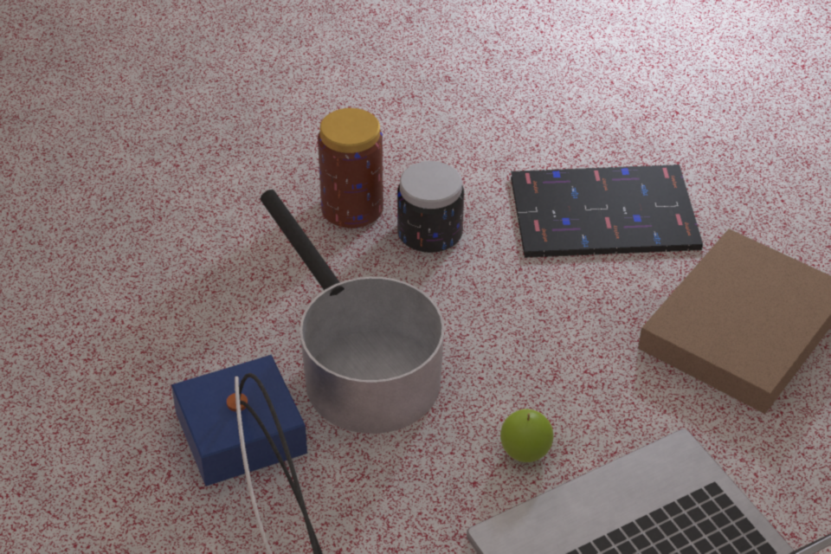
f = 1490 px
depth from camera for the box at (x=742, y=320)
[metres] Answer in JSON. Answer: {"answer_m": 1.84}
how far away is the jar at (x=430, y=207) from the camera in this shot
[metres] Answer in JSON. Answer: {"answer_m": 1.92}
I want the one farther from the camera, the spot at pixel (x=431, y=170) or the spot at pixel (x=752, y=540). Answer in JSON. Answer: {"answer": "spot at pixel (x=431, y=170)"}
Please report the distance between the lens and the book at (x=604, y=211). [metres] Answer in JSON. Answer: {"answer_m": 2.02}
